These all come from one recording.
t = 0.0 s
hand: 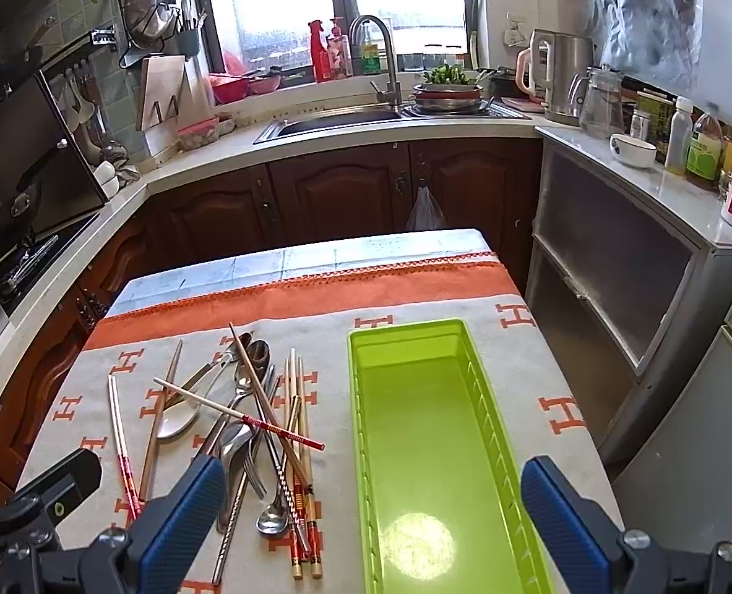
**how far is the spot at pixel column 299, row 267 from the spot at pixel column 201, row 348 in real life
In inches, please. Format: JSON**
{"value_in": 8.1}

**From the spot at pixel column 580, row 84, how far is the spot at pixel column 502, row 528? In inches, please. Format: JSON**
{"value_in": 41.1}

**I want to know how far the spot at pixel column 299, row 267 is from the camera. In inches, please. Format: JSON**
{"value_in": 23.2}

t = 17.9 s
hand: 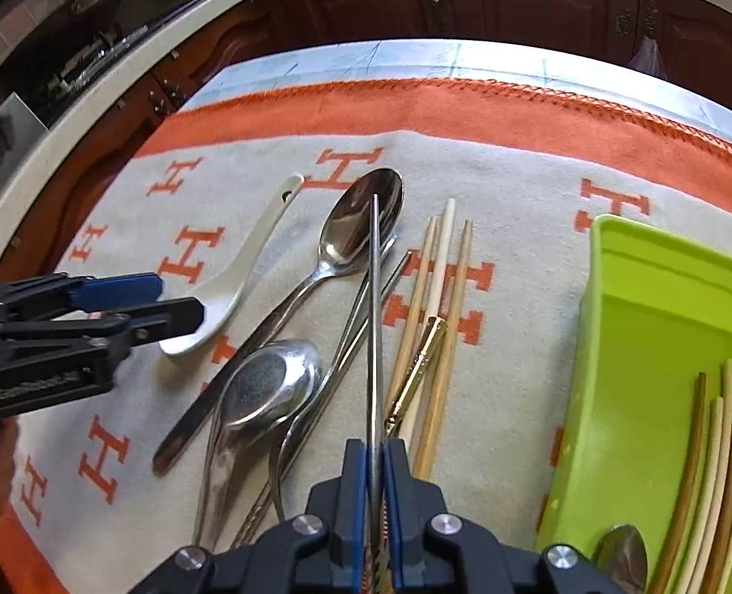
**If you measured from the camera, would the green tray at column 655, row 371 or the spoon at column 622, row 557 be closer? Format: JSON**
{"value": "spoon"}

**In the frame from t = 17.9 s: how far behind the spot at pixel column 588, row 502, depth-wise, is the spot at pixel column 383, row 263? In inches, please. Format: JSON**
{"value_in": 3.2}

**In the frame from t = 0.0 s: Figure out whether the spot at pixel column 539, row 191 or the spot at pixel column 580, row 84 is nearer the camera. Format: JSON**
{"value": "spot at pixel column 580, row 84"}

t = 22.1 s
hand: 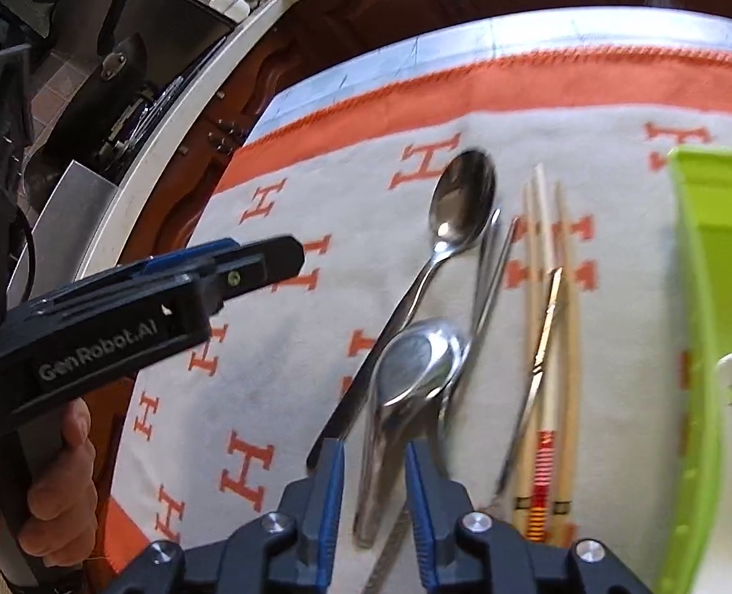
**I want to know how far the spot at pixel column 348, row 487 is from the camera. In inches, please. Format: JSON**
{"value_in": 7.0}

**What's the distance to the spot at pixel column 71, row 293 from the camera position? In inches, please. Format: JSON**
{"value_in": 5.0}

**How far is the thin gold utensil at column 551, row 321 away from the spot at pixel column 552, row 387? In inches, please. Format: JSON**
{"value_in": 1.1}

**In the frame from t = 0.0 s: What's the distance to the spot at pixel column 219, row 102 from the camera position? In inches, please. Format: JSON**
{"value_in": 51.3}

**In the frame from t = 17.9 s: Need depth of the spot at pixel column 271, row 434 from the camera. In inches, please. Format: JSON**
{"value_in": 6.1}

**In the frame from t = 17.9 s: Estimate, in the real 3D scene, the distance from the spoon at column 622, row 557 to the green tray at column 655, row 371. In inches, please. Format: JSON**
{"value_in": 3.3}

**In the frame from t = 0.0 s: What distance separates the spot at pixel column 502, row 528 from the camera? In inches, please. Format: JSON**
{"value_in": 9.3}

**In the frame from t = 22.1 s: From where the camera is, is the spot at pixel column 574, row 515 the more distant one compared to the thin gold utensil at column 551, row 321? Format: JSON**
{"value": false}

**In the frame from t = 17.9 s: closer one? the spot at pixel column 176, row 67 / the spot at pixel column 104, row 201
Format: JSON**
{"value": "spot at pixel column 104, row 201"}

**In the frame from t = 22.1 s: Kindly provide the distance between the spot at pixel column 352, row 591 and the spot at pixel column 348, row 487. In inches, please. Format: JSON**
{"value_in": 2.3}

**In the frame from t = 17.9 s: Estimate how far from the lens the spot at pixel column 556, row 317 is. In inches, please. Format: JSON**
{"value_in": 6.3}

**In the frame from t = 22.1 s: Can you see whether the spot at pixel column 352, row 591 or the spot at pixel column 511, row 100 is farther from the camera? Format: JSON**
{"value": "spot at pixel column 511, row 100"}

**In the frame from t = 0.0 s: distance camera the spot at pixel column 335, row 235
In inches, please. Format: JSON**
{"value_in": 41.9}

